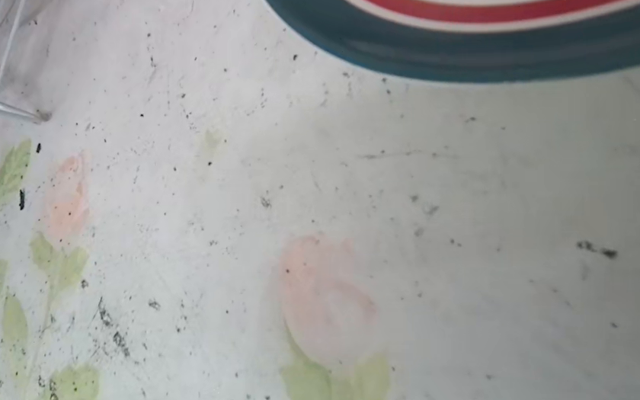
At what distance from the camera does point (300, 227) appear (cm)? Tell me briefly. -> It's about 19.1 centimeters away.
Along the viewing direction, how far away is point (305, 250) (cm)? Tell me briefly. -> Close to 18.9 centimeters.
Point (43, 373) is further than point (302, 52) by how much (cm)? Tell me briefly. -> By about 4.7 centimeters.
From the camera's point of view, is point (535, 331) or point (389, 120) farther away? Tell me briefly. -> Looks like point (389, 120).
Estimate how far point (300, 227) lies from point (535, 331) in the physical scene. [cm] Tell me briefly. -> The distance is about 7.6 centimeters.
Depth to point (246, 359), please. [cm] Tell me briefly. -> Estimated at 19.4 centimeters.
